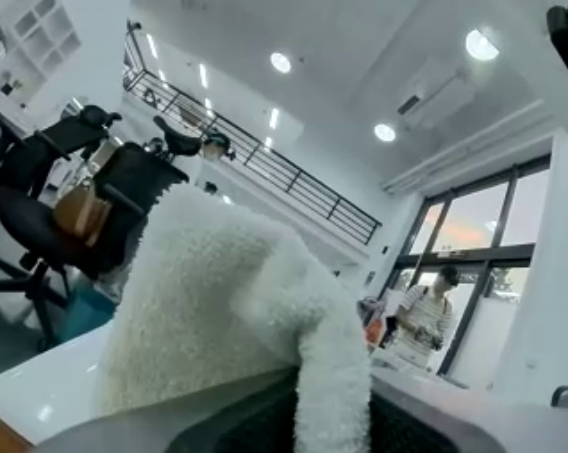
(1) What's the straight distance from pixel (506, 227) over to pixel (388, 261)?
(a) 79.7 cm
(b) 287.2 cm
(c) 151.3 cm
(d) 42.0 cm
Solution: b
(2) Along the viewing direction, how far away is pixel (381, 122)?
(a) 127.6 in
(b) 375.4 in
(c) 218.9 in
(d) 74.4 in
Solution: c
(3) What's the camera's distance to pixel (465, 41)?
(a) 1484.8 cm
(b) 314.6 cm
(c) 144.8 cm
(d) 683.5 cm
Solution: b
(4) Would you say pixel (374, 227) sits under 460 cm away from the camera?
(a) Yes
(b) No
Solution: b
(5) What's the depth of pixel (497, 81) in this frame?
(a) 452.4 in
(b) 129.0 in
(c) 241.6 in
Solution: b
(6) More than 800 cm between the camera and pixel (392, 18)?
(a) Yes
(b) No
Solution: b
